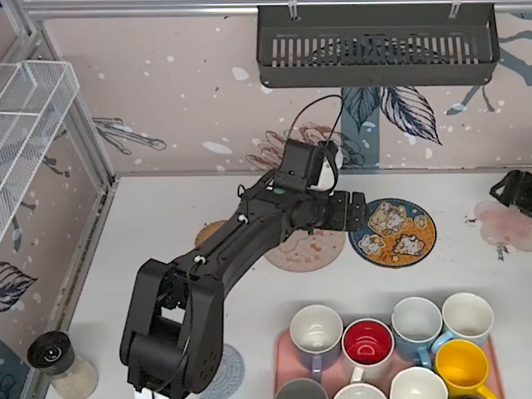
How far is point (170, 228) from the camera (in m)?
1.15
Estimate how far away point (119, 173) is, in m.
1.26
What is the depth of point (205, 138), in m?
1.21
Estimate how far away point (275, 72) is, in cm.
94.1
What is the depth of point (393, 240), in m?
1.11
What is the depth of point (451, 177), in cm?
122.9
